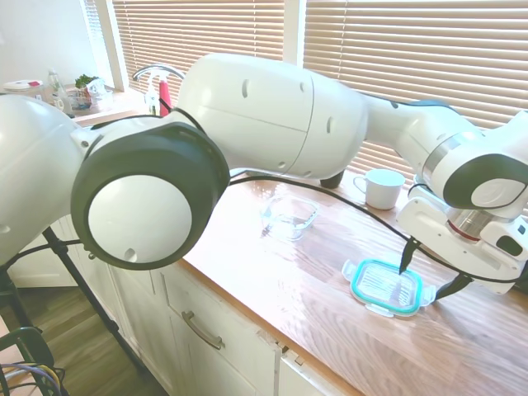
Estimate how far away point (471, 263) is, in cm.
50.6
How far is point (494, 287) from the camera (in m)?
0.49
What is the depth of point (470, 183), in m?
0.37
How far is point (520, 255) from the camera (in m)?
0.44
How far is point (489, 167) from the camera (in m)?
0.36
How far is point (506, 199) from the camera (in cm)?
39.0
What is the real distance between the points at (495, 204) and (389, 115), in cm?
16.8
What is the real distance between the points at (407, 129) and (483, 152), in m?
0.11
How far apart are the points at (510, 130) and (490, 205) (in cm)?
9.2
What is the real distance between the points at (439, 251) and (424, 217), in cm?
6.1
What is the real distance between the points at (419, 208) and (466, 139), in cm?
18.1
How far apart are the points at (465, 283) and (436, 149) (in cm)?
26.2
